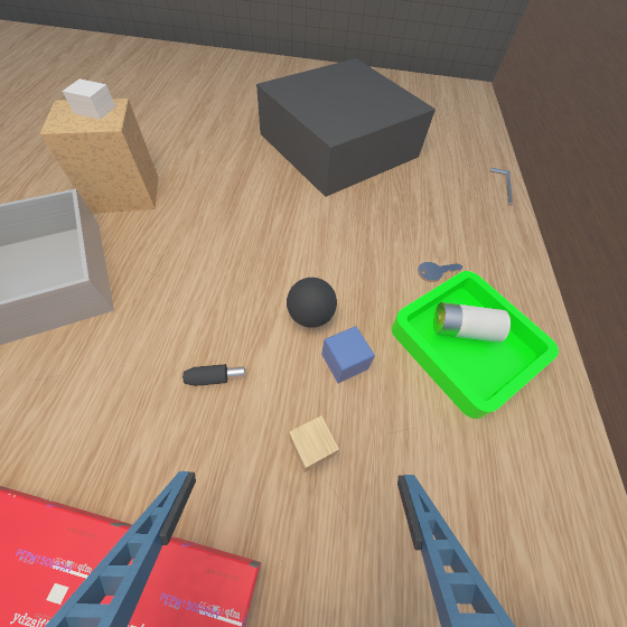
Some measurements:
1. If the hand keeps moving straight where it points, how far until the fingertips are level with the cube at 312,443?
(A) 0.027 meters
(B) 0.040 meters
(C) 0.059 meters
(C)
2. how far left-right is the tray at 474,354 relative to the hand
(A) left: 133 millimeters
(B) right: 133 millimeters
(B)
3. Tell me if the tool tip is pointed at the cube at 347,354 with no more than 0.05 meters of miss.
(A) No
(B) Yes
(B)
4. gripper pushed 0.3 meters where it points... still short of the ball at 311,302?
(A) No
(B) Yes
(A)
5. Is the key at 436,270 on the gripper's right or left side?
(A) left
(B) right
(B)
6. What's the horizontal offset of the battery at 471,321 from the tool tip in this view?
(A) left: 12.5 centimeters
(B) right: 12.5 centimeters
(B)
